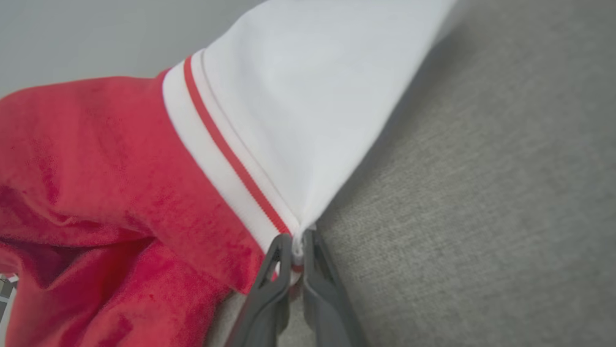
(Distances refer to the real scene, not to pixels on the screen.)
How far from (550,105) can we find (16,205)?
0.173 meters

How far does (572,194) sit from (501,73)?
0.038 metres

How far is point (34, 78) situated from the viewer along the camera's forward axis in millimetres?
562

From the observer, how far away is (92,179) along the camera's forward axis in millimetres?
107

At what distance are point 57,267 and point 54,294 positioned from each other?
0.45 inches

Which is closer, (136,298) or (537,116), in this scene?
(537,116)

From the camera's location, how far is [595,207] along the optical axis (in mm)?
64

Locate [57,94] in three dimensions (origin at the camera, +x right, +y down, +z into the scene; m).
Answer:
(-0.097, -0.031, 0.115)

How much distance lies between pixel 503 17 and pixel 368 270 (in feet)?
0.275

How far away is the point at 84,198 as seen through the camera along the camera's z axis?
10.5 cm

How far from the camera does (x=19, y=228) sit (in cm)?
10.5

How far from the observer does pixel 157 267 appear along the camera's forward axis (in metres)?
0.119

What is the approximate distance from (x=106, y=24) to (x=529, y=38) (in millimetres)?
641

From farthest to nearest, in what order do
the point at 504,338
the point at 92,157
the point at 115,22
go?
the point at 115,22, the point at 92,157, the point at 504,338

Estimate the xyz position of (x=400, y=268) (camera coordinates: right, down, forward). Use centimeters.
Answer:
(2.5, 2.6, 8.0)

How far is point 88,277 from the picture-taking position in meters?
0.117

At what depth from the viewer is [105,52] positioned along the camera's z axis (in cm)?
56.4

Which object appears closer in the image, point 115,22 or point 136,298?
point 136,298

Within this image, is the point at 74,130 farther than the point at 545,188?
Yes

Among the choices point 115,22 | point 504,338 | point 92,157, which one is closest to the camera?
point 504,338

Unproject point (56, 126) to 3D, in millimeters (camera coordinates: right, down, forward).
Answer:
(-94, -18, 110)

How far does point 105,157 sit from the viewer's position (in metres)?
0.110

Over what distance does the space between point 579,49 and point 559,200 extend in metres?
0.040
